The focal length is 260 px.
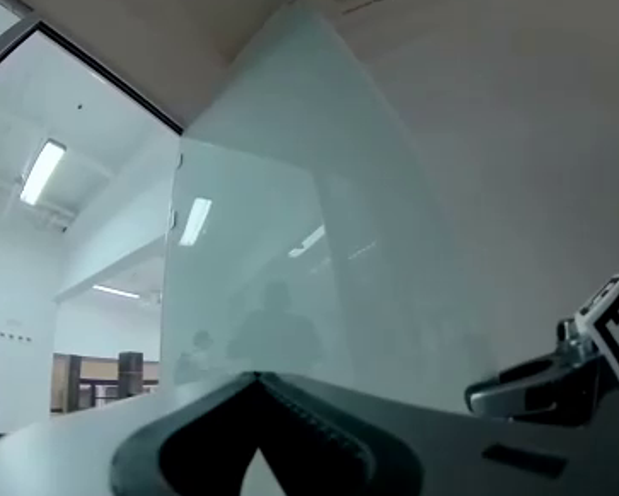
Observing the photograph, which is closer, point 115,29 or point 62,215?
point 115,29

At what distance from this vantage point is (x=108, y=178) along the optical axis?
265.7 centimetres

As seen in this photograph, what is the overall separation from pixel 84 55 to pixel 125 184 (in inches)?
85.44

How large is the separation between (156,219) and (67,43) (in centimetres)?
159.1

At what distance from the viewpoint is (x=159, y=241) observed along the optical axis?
1948 mm

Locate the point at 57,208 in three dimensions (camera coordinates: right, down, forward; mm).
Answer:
(-3650, -591, 2639)

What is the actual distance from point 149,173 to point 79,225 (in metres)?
1.72

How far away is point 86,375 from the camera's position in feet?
7.16

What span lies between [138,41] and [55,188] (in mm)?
2914

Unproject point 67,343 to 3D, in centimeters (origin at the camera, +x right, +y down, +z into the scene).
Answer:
(-333.4, 139.9, 250.9)

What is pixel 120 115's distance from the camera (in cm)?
215.9

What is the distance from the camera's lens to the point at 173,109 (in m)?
1.15

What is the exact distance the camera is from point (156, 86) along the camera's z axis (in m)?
1.05

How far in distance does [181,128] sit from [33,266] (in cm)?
364.4

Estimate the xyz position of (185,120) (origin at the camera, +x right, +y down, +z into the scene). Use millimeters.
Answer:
(-665, -718, 1218)

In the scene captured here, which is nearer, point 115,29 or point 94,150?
point 115,29

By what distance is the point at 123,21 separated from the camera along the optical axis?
874mm

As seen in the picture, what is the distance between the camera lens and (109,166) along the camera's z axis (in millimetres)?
2585

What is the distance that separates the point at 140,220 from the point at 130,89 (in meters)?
1.52

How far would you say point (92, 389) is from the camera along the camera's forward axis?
2.20m
